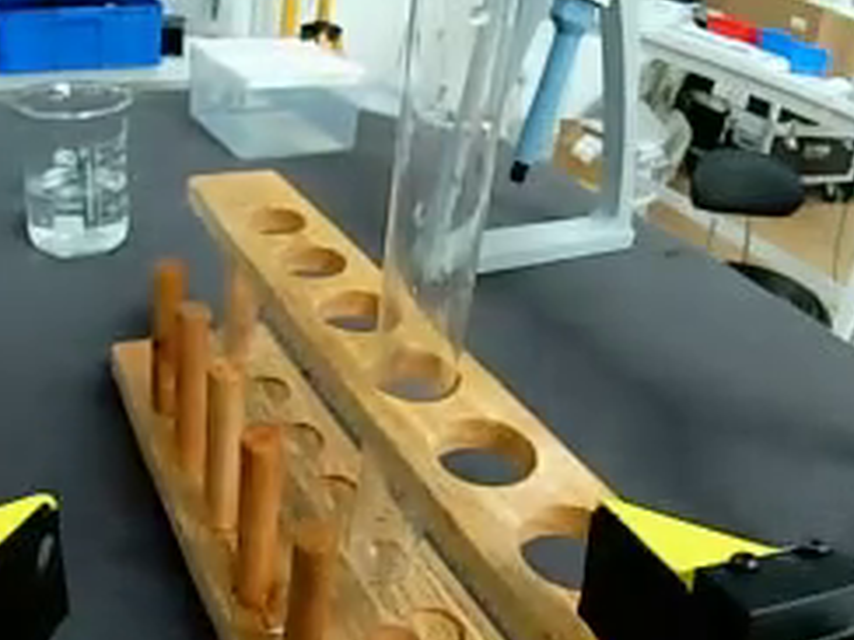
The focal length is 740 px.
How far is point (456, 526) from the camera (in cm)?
13.1
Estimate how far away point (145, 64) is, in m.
1.708
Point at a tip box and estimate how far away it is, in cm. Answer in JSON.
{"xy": [264, 89], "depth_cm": 52.2}
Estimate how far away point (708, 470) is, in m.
0.266
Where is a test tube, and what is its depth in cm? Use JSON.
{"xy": [456, 61], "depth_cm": 13.2}
